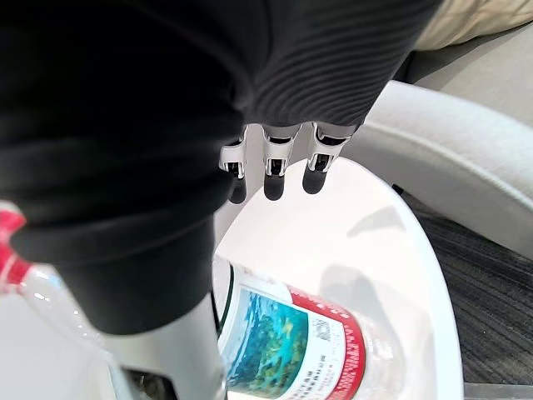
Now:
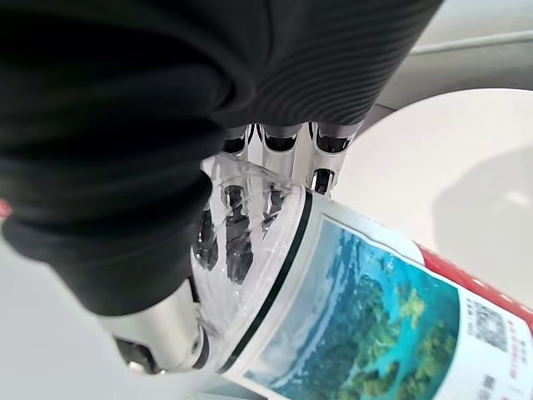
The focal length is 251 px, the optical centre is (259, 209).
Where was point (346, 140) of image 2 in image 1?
on the gripper
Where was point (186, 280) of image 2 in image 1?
on the gripper
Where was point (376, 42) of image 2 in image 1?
on the gripper
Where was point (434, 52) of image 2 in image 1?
hidden
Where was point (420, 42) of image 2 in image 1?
hidden
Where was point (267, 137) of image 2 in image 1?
on the gripper
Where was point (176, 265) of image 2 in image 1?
on the gripper
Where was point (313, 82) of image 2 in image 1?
on the gripper
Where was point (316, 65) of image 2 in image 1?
on the gripper
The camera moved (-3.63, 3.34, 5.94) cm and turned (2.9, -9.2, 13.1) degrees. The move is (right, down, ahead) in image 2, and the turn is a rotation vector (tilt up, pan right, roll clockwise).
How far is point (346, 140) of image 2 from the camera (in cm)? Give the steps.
Match in image 1: it moves with the camera, so can't triangulate
Depth: about 11.7 cm
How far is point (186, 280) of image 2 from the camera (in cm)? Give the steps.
Match in image 1: it moves with the camera, so can't triangulate
Depth: about 7.1 cm
